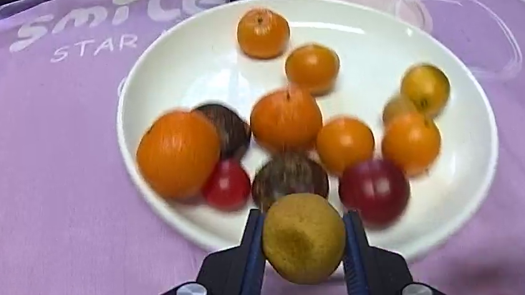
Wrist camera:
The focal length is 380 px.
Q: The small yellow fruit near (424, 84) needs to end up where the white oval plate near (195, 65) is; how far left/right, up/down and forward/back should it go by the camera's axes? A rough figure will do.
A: 17 cm left / 2 cm up / 3 cm forward
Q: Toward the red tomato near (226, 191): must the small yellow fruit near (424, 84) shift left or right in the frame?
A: left
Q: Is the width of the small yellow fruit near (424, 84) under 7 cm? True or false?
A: true
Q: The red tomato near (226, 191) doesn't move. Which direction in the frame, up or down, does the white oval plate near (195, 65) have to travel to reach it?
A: down
